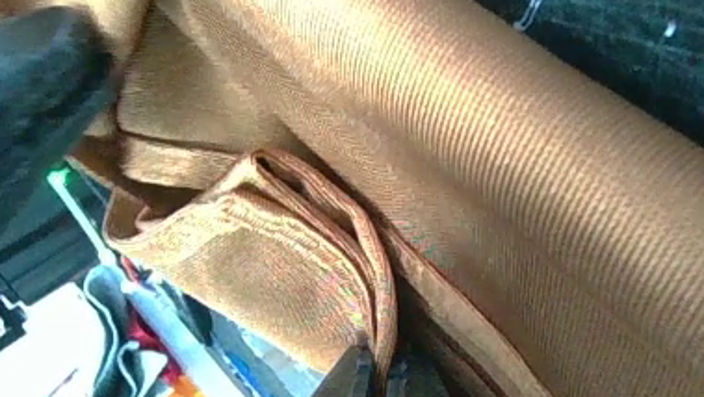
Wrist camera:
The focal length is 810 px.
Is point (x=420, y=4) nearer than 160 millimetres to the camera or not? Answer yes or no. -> Yes
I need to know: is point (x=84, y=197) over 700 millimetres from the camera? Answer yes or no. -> No
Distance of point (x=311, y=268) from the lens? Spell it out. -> One hundred thirty-three millimetres
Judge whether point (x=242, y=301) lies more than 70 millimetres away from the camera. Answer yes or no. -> Yes
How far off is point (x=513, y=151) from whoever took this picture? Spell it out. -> Seventy-three millimetres
